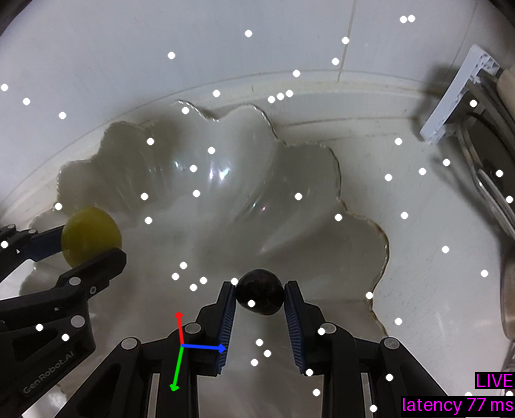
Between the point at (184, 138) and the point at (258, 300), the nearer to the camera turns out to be the point at (258, 300).
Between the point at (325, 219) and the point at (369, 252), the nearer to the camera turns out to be the point at (369, 252).
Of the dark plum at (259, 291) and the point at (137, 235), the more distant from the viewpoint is the point at (137, 235).
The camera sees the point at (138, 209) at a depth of 17.7 centimeters.
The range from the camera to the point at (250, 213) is 16.6 centimeters.
